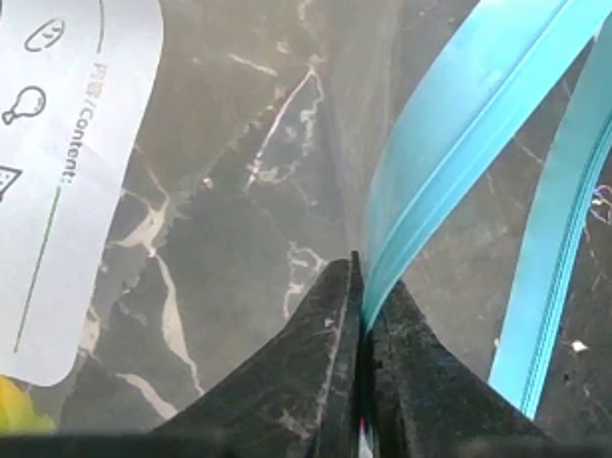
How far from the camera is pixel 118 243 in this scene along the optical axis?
270 mm

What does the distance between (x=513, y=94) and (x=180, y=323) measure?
20.0cm

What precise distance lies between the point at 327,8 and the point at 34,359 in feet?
0.467

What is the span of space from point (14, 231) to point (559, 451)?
24.8 cm

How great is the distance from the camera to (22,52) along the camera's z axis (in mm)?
261

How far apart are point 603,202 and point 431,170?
23.7 cm

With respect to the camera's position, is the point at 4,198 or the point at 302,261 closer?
the point at 4,198

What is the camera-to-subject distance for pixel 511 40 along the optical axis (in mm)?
91

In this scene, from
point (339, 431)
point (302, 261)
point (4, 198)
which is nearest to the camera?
point (339, 431)

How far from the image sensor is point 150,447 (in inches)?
1.41

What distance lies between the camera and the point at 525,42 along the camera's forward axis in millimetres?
90

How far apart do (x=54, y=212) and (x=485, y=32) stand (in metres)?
0.196

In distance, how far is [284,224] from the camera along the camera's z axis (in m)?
0.283

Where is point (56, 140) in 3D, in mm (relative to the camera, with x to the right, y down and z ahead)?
(-74, -27, 265)

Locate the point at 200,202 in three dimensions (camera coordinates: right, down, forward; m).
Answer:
(-0.033, -0.009, 0.276)

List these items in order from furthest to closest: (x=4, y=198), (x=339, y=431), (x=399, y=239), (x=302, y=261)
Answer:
(x=302, y=261), (x=4, y=198), (x=399, y=239), (x=339, y=431)

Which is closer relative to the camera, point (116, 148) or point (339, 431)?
point (339, 431)

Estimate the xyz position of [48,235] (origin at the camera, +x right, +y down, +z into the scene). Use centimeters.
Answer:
(-7.6, 0.2, 26.5)

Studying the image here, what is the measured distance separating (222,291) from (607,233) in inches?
5.69

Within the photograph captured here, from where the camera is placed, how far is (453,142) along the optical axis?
3.73 inches

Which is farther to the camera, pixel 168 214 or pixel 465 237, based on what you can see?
pixel 465 237

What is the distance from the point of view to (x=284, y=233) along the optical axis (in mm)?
283

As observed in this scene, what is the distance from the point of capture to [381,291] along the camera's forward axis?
115mm
